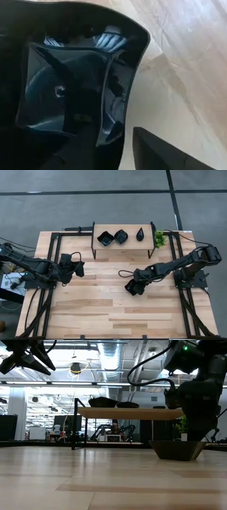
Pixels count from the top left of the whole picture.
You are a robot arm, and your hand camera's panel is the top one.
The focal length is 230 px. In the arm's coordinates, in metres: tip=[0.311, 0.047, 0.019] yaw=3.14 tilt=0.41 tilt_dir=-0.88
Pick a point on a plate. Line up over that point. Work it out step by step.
Plate: at (53, 89)
Going straight down, the gripper lands at: (117, 132)
Offset right in the image ≈ -0.031 m
Offset up in the image ≈ 0.022 m
Image right, in the arm's axes = (cos(yaw), sin(yaw)) = (cos(3.14), sin(3.14)) = (-1.000, 0.002)
Image up, in the arm's axes = (-sin(yaw), cos(yaw)) = (-0.002, -1.000)
Move = offset right * image right + offset up * image up = -0.031 * (-1.000, 0.002) + 0.022 * (-0.002, -1.000) = (0.031, -0.022) m
Goal = tip + move = (0.311, 0.047) + (0.031, -0.022) = (0.342, 0.025) m
Distance to move = sqrt(0.031^2 + (-0.022)^2) = 0.038 m
Already lined up (within 0.02 m)? 0.038 >= 0.02, so no
